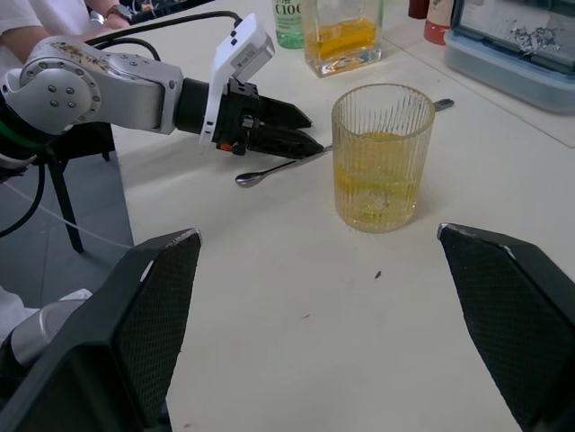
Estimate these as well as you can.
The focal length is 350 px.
Q1. Depth check: is the spot at (261, 211) in front of the spot at (464, 116) from the camera's point of view?
A1. Yep.

Q2. Is distance camera to the spot at (304, 234) smaller than 20 cm?
A2. Nope.

Q3. What's nearer the camera in this picture, the spot at (223, 229) or the spot at (329, 85)?
A3. The spot at (223, 229).

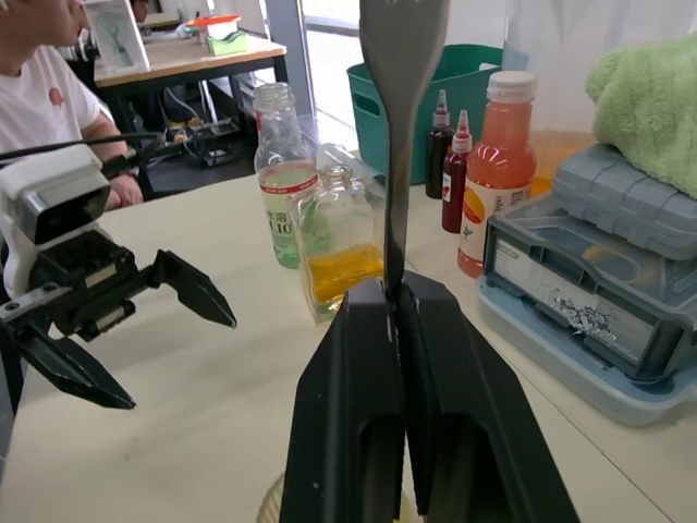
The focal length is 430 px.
Q4. Depth check: is the spot at (527, 333) in front of the spot at (321, 282) from the camera's point of view?
A4. Yep.

Q5. Is distance camera to the spot at (94, 381) smaller than 45 cm?
A5. Yep.

Q6. What's nearer the camera in this picture, the spot at (26, 284) or the spot at (180, 272)?
A6. The spot at (26, 284).

